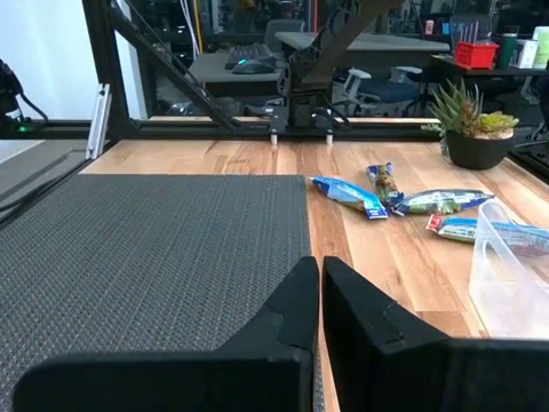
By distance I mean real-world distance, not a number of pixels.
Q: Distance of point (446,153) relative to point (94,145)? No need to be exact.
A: Approximately 61 cm.
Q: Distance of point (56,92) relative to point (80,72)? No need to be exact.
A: Approximately 31 cm.
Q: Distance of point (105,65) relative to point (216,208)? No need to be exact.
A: Approximately 39 cm.
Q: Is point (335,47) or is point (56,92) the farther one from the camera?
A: Point (56,92) lies farther out.
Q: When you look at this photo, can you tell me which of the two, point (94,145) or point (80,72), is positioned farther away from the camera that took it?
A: Point (80,72) is further.
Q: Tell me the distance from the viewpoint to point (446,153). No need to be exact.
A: Looks like 63 cm.
